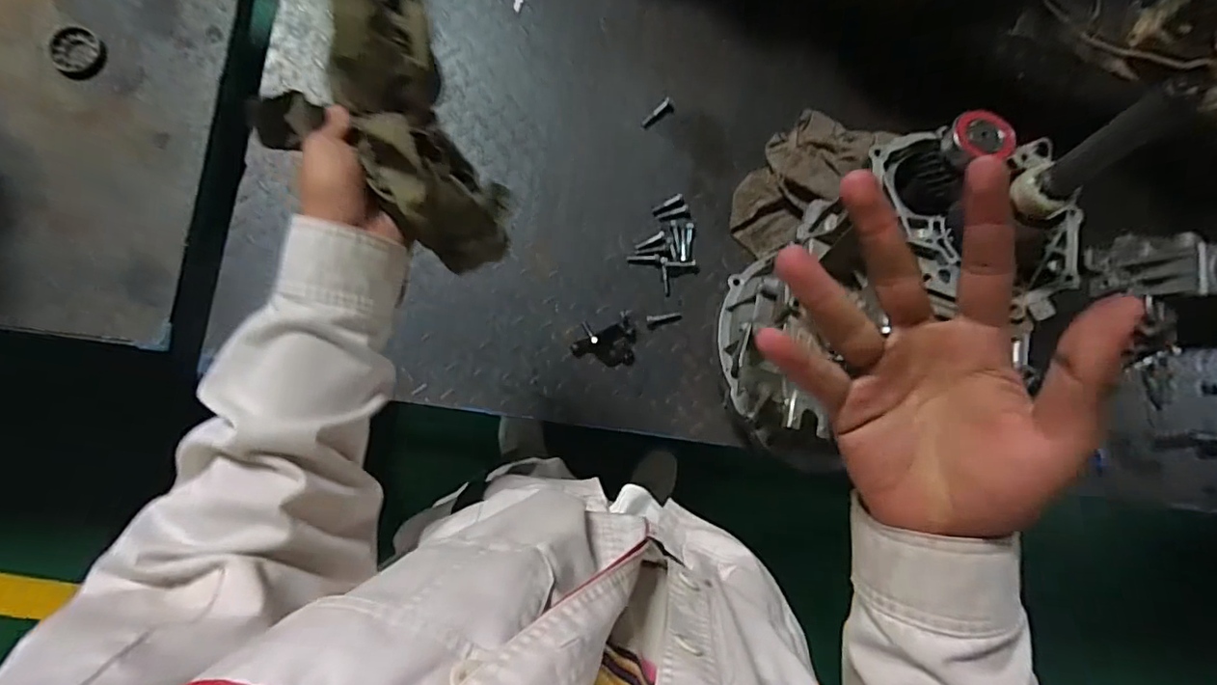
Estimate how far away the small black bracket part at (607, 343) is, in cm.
80.8
